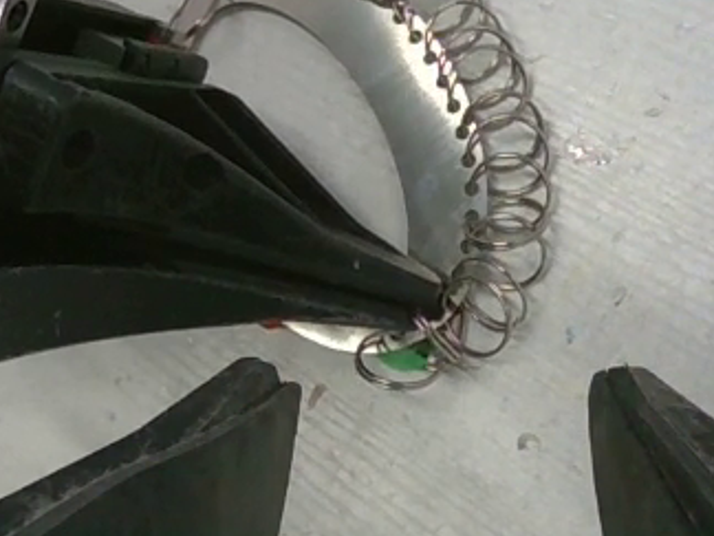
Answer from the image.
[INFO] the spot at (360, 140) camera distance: 11.2 inches
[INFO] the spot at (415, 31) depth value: 11.1 inches
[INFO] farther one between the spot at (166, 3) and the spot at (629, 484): The spot at (166, 3)
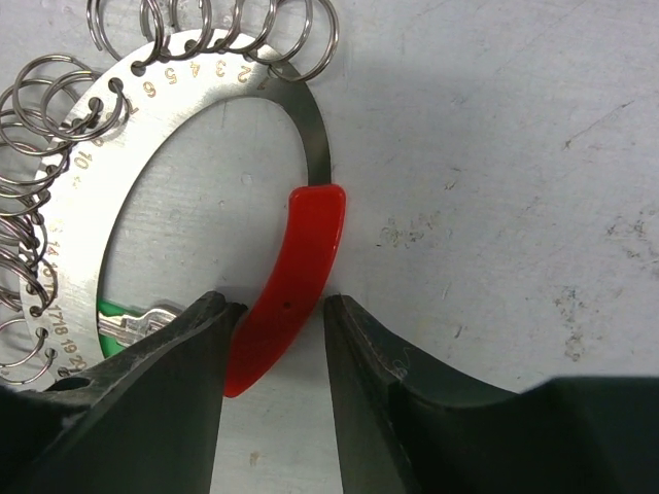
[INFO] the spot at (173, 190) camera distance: 5.3 inches
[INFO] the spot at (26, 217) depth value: 5.2 inches
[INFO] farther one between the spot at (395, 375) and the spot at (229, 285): The spot at (229, 285)
